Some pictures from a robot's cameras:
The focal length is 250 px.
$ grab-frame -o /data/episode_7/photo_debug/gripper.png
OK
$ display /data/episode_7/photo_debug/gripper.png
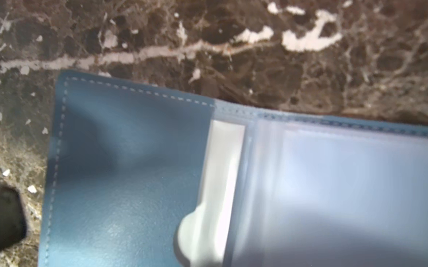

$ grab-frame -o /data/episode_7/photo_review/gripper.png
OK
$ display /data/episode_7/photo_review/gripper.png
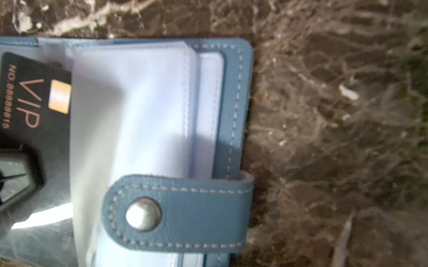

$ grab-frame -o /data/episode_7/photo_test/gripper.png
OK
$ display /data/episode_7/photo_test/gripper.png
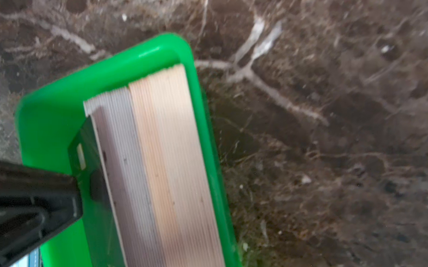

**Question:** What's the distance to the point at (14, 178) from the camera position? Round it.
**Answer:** The camera is 9cm from the point at (14, 178).

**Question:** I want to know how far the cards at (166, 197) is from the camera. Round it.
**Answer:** Close to 9cm.

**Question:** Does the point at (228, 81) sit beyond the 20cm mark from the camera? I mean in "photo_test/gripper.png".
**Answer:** No

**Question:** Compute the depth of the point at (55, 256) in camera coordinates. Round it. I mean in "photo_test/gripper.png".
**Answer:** It's about 11cm away.

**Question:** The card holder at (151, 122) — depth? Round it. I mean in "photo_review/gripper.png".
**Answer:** I'd estimate 9cm.

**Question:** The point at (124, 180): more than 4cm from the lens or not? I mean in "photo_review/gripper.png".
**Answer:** Yes

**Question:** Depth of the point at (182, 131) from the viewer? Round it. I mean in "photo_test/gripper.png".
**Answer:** 9cm from the camera.

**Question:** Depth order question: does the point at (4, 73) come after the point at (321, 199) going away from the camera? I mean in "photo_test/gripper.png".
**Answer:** Yes

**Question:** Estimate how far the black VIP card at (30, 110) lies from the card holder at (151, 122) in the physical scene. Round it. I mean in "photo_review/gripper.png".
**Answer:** roughly 6cm

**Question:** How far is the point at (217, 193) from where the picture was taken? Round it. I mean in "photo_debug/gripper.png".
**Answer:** 9cm, roughly.

